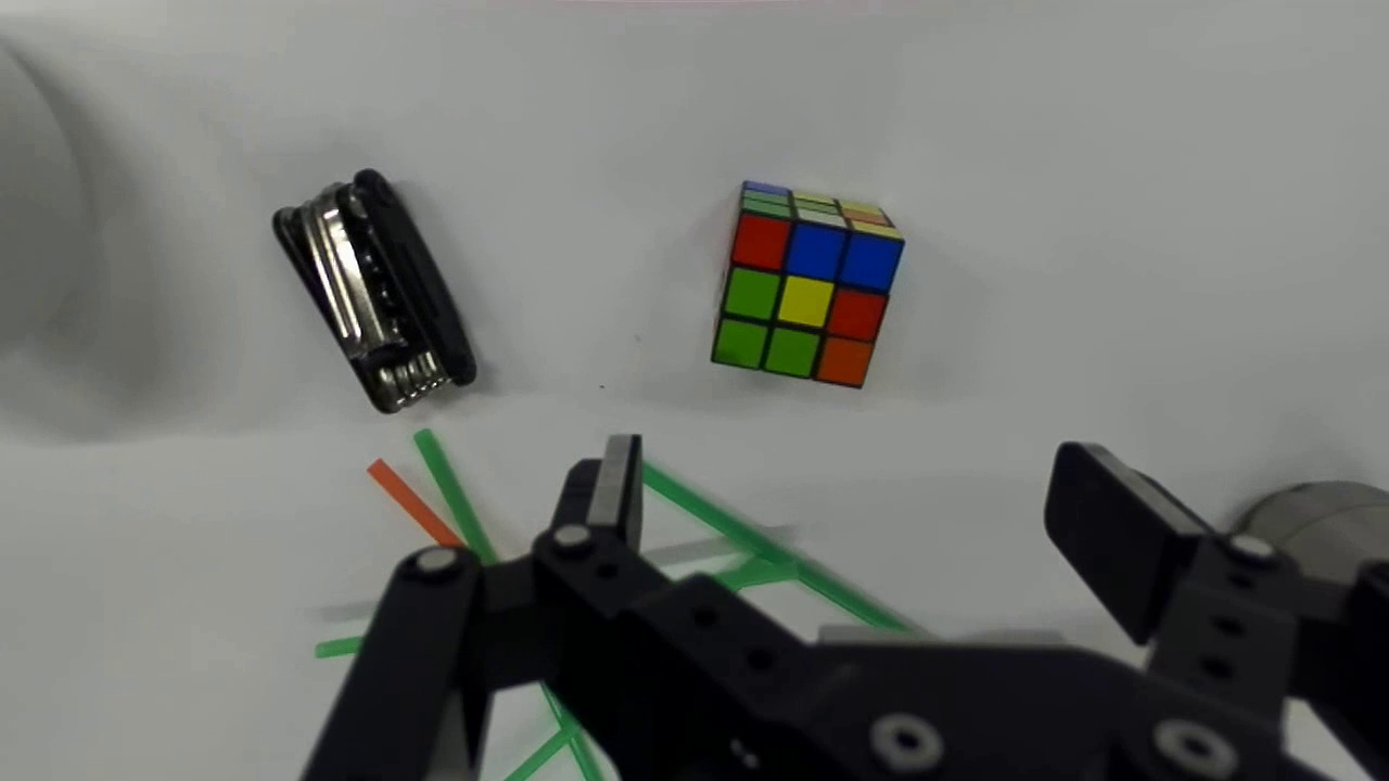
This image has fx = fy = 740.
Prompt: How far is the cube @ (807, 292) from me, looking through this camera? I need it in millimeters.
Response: about 242 millimeters

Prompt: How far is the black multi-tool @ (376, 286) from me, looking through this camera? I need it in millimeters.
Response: about 281 millimeters

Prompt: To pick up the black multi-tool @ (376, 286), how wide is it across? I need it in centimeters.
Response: about 4.6 centimeters

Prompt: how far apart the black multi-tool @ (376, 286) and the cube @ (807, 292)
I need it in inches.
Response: about 6.4 inches

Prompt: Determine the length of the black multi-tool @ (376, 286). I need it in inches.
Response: about 3.3 inches

